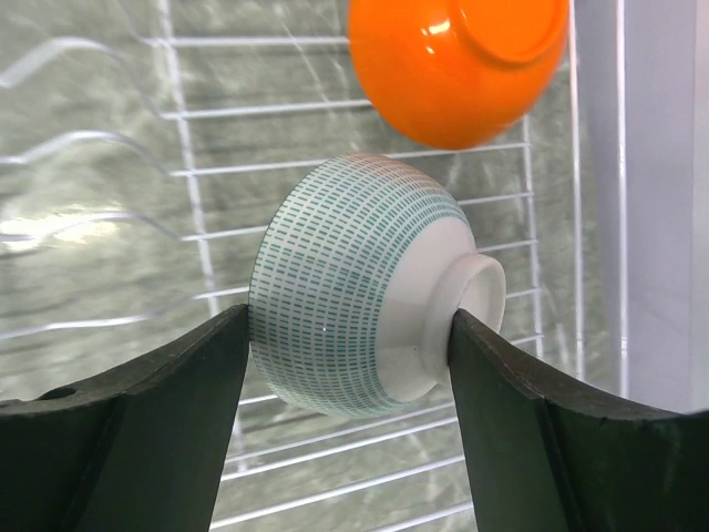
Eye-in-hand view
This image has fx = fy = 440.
What depth would a depth sensor at the camera report for the spot at (217,126)? Roughly is fine. Around 0.23 m
Who is nearer to the camera, the spot at (389,183) or the shiny orange bowl @ (454,67)? The spot at (389,183)
Estimate how far the shiny orange bowl @ (454,67) lies from the spot at (217,126) in the physical scene. Roughly is fine. Around 0.13 m
Could you estimate how much farther the spot at (657,180) is from the camera than the spot at (206,169)? Roughly is fine. Around 0.05 m
Could you tell me how far apart the spot at (218,514) and the spot at (51,304) really are? Roughly is fine. Around 0.16 m
How much distance separates the camera from the spot at (58,310)? Roughly is fine. Around 0.23 m
Is the distance from the camera to the spot at (218,514) smaller than the distance from the camera to the spot at (51,304)? Yes or no? No
